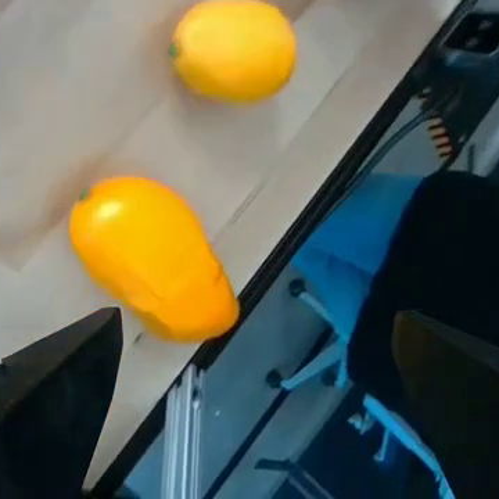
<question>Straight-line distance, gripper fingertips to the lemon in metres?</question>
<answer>0.142 m</answer>
